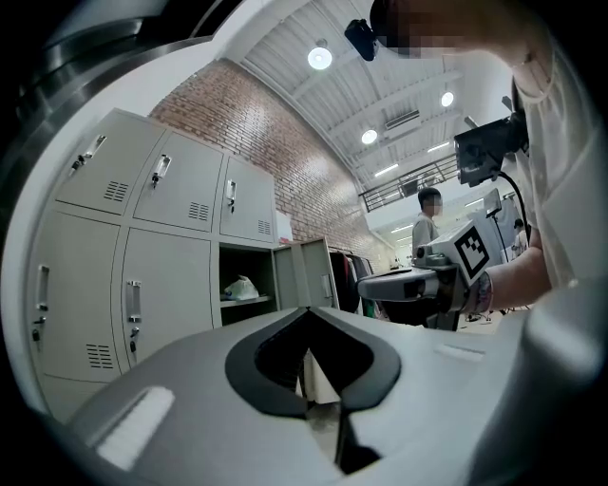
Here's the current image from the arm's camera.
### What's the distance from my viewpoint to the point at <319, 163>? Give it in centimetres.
289.1cm

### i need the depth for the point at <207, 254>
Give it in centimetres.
42.5cm

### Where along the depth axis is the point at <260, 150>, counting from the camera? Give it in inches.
58.2in

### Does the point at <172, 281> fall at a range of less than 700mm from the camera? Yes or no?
Yes

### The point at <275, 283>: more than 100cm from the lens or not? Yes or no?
No

